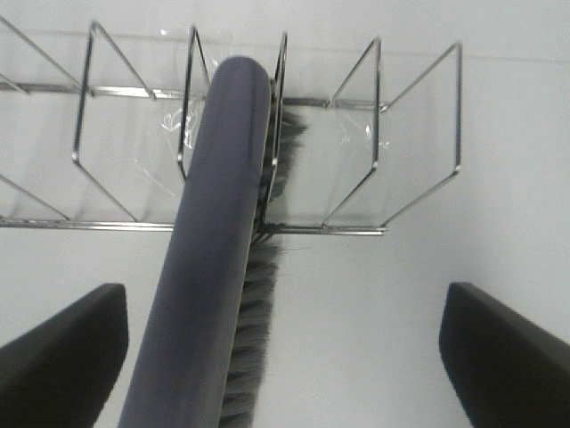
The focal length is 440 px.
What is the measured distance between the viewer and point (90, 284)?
256mm

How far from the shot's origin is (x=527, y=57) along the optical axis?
1.012 feet

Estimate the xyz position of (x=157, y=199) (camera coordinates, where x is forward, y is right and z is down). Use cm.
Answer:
(26.8, -7.7, 0.1)

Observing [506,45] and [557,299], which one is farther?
[506,45]

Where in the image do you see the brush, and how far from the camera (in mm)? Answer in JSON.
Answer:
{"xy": [209, 259], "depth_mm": 161}

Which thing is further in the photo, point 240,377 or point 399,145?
point 399,145

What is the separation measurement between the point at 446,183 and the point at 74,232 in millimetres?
230

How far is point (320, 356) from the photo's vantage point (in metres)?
0.26

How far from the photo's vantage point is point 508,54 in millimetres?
308

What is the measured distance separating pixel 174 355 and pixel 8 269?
0.16 m

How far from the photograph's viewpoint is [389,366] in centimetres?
26.5

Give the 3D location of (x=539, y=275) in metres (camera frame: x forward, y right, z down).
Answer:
(0.284, 0.160, 0.048)

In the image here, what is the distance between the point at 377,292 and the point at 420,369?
0.166 feet

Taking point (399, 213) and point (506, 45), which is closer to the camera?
point (399, 213)

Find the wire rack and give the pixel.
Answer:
(392, 152)

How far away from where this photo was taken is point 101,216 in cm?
26.3

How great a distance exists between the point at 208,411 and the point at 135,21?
0.24m

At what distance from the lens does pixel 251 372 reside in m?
0.26

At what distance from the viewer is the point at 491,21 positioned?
12.23 inches
